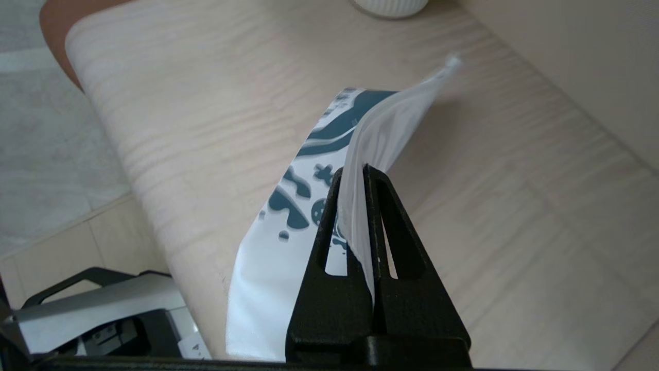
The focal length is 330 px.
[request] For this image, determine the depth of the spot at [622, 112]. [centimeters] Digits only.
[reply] 25.4
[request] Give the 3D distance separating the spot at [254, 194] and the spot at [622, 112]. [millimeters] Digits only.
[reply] 289
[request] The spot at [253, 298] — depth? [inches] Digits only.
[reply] 7.3
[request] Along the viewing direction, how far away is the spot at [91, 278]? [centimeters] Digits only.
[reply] 71.6
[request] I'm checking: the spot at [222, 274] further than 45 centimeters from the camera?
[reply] no
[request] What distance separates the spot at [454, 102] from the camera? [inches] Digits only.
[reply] 11.4
